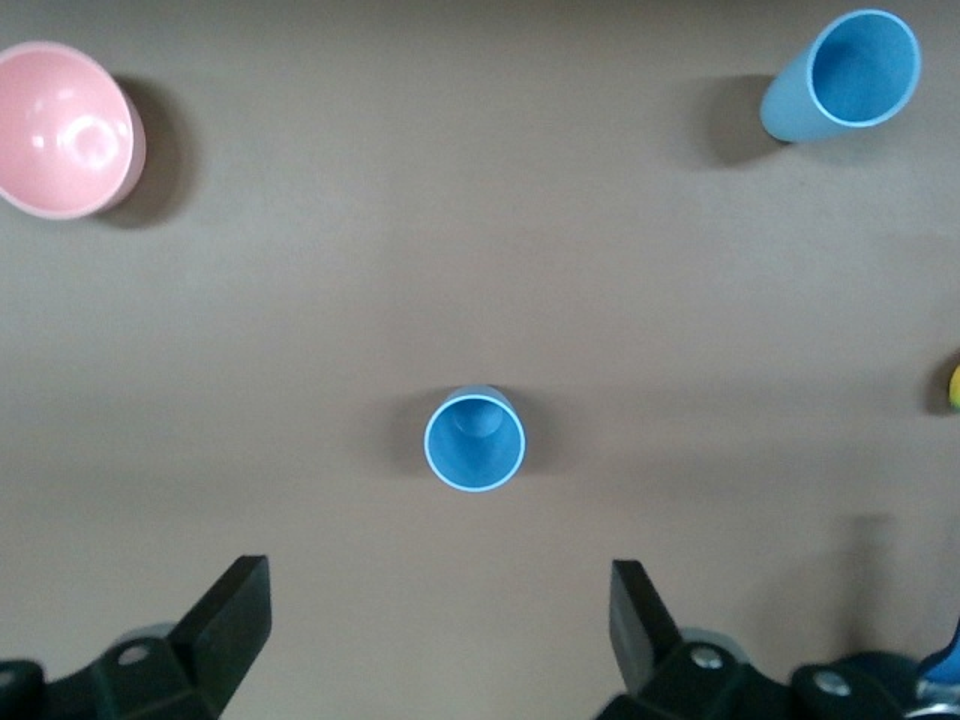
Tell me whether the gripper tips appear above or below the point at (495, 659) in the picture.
In the picture, the gripper tips are above the point at (495, 659).
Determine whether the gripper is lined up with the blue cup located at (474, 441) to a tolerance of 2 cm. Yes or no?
no
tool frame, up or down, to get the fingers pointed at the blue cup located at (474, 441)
You'd move down.
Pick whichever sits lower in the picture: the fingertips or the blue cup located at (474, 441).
The fingertips are lower in the picture.
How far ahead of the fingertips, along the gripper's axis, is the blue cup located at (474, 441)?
Estimated 37.7 cm.
